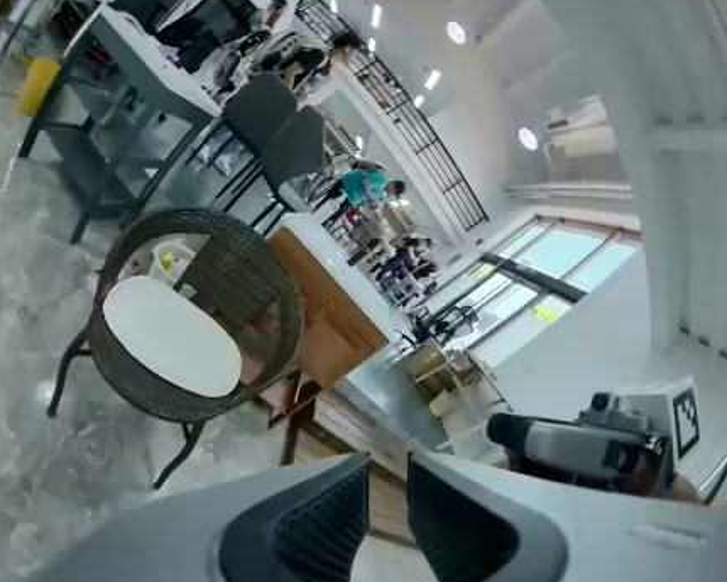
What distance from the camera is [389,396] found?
7.127 ft

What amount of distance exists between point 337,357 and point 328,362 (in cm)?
4.3

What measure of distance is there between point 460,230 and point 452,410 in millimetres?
5132

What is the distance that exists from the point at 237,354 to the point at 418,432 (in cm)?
191.2

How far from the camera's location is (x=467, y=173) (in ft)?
19.607

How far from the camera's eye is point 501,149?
18.376 ft

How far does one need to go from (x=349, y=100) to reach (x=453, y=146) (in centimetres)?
274.8

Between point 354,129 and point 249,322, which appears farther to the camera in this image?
point 354,129

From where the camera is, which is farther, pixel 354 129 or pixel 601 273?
pixel 354 129

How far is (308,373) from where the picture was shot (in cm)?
102.2

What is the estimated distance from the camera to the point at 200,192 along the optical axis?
1582 mm

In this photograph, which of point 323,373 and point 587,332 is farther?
point 587,332

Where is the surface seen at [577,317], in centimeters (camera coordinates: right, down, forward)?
(261.1, 24.4, 249.9)

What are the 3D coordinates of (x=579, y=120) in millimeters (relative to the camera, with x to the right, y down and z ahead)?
(3420, -3027, 3078)

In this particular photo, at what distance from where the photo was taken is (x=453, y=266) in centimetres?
597.4

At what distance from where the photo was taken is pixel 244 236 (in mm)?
780

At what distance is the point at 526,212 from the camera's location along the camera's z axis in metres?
5.565

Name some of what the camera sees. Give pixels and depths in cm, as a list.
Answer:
- round dark wicker chair (242, 266): 79.3 cm
- white oval cushion (173, 335): 60.1 cm
